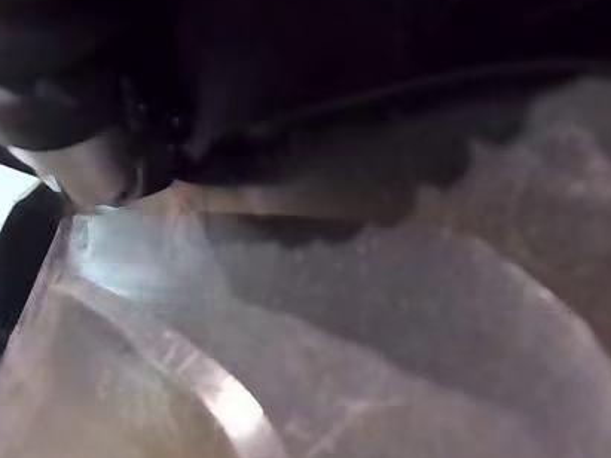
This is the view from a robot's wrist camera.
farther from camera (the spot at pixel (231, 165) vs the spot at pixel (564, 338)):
The spot at pixel (231, 165)
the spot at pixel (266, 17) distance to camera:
0.077 metres
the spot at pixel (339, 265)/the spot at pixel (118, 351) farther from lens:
The spot at pixel (118, 351)
